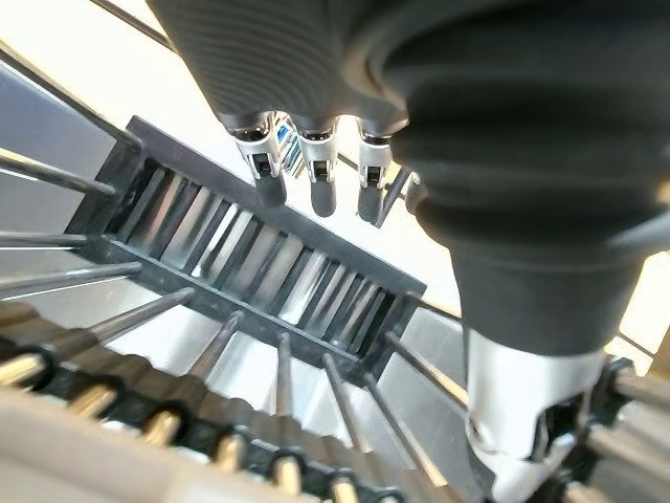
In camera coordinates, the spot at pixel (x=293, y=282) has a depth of 0.217 meters.
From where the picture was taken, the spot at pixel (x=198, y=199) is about 0.199 meters away.
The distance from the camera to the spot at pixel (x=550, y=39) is 0.040 meters.
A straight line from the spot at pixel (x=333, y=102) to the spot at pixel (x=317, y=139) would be 0.062 meters long.
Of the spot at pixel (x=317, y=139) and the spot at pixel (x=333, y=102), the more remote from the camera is the spot at pixel (x=317, y=139).
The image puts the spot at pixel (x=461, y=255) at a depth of 0.062 meters.
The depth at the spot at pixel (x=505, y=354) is 0.068 meters.
